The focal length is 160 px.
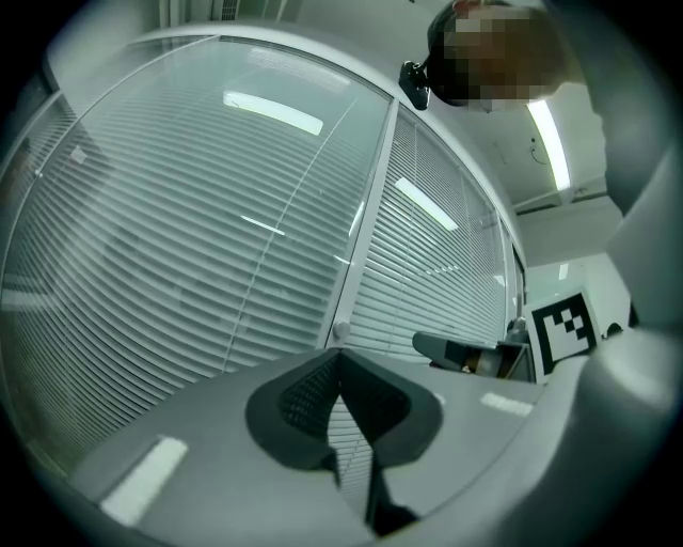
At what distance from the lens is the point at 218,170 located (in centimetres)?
24.8

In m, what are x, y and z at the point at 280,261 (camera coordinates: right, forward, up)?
(-0.115, 0.286, 0.020)

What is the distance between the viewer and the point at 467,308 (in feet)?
1.686

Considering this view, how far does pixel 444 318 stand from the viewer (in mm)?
445

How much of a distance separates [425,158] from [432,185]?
0.469 feet

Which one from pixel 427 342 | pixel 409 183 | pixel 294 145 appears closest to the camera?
pixel 427 342

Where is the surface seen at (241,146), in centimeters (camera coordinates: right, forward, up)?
(-22.4, 27.0, 27.8)

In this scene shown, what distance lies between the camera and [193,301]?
21.4cm

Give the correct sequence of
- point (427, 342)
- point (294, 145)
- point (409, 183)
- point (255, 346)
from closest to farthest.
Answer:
point (427, 342) < point (255, 346) < point (294, 145) < point (409, 183)

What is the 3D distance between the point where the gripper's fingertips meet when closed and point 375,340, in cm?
25.7

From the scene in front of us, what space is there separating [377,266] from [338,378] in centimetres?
29.3

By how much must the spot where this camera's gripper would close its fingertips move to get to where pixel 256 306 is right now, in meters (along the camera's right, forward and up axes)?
(-0.158, 0.150, -0.007)

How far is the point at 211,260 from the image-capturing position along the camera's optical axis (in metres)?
0.235

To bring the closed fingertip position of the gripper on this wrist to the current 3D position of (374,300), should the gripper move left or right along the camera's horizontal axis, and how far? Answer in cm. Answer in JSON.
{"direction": "right", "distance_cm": 6.3}

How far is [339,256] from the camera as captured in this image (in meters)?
0.333

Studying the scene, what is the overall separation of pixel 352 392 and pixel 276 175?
1.255ft

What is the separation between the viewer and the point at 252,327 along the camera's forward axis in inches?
9.90

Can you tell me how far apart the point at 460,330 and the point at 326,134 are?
2.493ft

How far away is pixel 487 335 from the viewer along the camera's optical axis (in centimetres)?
57.6

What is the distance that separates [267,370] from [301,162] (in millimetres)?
401

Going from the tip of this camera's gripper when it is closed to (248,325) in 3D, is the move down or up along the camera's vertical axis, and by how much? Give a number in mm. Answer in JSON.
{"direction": "down", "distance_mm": 39}

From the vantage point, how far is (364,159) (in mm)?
400

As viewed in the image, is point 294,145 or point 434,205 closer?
point 294,145

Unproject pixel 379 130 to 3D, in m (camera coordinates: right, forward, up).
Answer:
(0.131, 0.454, 0.498)

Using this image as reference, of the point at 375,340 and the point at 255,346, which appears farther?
the point at 375,340

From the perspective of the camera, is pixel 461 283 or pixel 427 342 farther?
pixel 461 283

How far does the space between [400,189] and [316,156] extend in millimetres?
264
